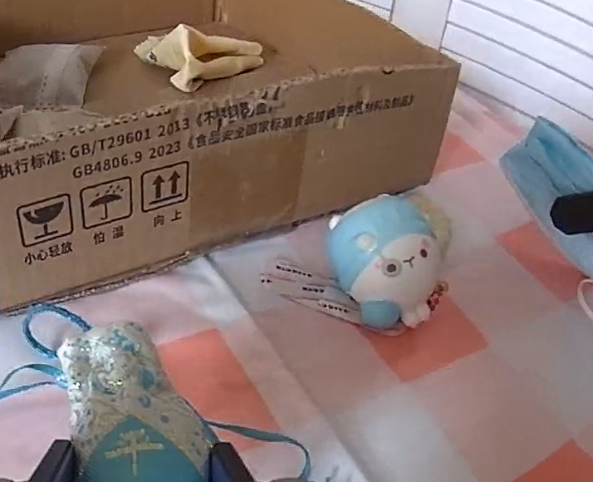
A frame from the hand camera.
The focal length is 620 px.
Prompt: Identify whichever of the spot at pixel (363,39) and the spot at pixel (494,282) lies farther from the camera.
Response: I'd go with the spot at pixel (363,39).

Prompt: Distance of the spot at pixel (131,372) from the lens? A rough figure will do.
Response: Roughly 146 mm.

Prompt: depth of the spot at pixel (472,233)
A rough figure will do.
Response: About 329 mm from the camera.

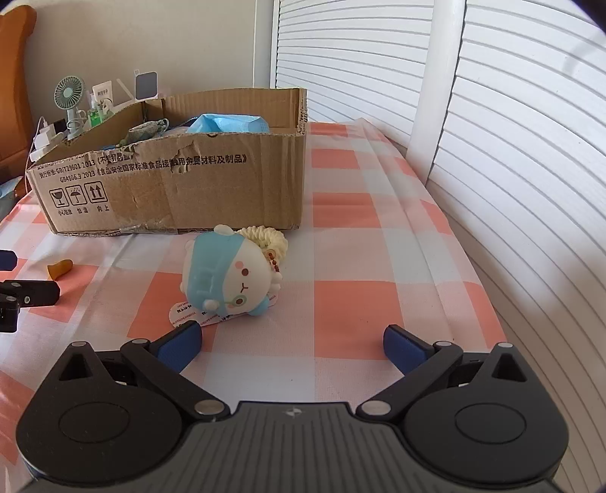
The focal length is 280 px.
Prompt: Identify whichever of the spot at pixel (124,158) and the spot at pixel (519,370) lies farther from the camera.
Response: I'd go with the spot at pixel (124,158).

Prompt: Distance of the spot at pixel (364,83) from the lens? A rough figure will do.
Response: Roughly 455 mm.

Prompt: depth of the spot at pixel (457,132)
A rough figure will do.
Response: About 275 mm from the camera.

